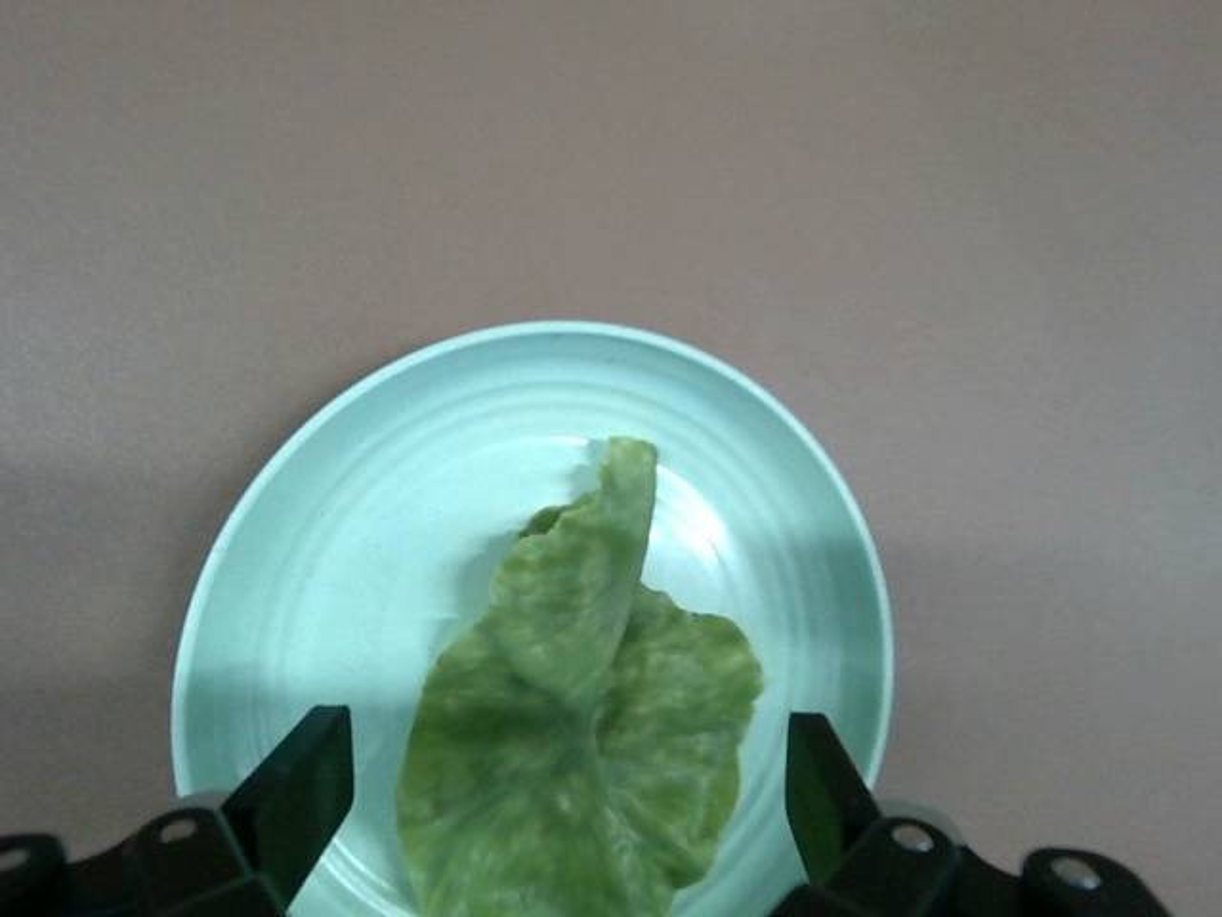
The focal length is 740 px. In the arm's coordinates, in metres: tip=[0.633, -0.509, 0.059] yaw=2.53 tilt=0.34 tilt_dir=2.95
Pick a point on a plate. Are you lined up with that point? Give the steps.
Plate: at (363, 545)
Going straight down, the gripper lands at: (532, 699)
Error right in the picture ≈ -0.045 m
Error up in the picture ≈ 0.044 m
Picture right, in the arm's axes = (cos(yaw), sin(yaw)) = (cos(2.53), sin(2.53)) = (-0.819, 0.574)
Picture up, in the arm's axes = (-sin(yaw), cos(yaw)) = (-0.574, -0.819)
Move = error right × picture right + error up × picture up = -0.045 × (-0.819, 0.574) + 0.044 × (-0.574, -0.819) = (0.012, -0.062) m
Target = tip + move = (0.633, -0.509) + (0.012, -0.062) = (0.645, -0.571) m
Distance to move = √(0.012² + (-0.062)²) = 0.063 m
Lined up (within 0.02 m)? 0.063 ≥ 0.02, so no
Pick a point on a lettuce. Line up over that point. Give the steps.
Lettuce: at (569, 774)
Going straight down, the gripper lands at: (532, 699)
Error right in the picture ≈ 0.012 m
Error up in the picture ≈ -0.024 m
Picture right, in the arm's axes = (cos(yaw), sin(yaw)) = (cos(2.53), sin(2.53)) = (-0.819, 0.574)
Picture up, in the arm's axes = (-sin(yaw), cos(yaw)) = (-0.574, -0.819)
Move = error right × picture right + error up × picture up = 0.012 × (-0.819, 0.574) + (-0.024) × (-0.574, -0.819) = (0.004, 0.027) m
Target = tip + move = (0.633, -0.509) + (0.004, 0.027) = (0.637, -0.482) m
Distance to move = √(0.004² + 0.027²) = 0.027 m
Lined up to begin with (within 0.02 m)? 0.027 ≥ 0.02, so no
